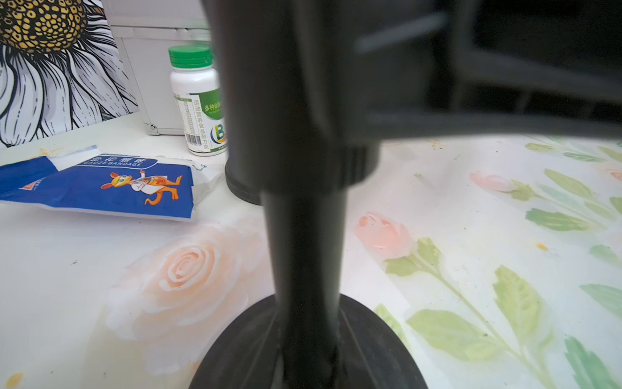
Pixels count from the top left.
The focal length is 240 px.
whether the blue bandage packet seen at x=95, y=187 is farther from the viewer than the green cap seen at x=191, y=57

Nope

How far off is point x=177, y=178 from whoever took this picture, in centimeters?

20

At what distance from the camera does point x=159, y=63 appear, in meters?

0.29

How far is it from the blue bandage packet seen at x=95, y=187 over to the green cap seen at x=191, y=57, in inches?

6

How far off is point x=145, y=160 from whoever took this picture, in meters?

0.22

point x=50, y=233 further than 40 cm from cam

Nope

